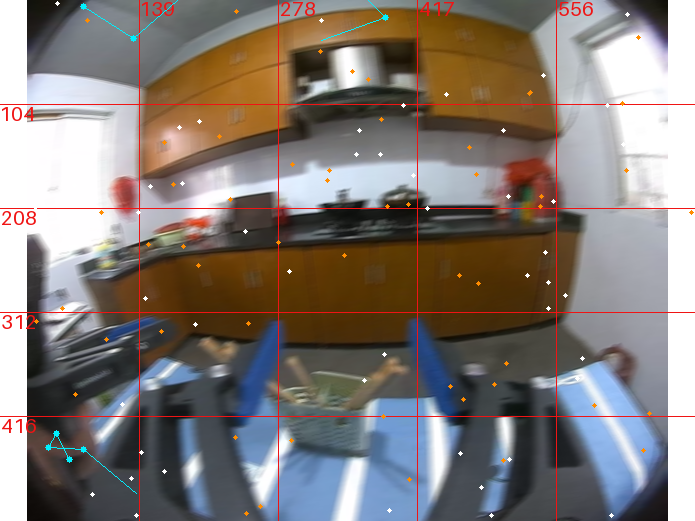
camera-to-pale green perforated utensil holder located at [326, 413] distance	0.27 m.
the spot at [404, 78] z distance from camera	1.53 m.
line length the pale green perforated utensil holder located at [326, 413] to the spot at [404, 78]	2.15 m.
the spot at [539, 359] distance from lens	1.12 m.
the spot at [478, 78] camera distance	1.15 m.
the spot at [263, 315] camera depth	1.57 m.
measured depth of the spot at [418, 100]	1.33 m.
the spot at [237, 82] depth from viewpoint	1.32 m.
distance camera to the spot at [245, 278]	1.51 m.
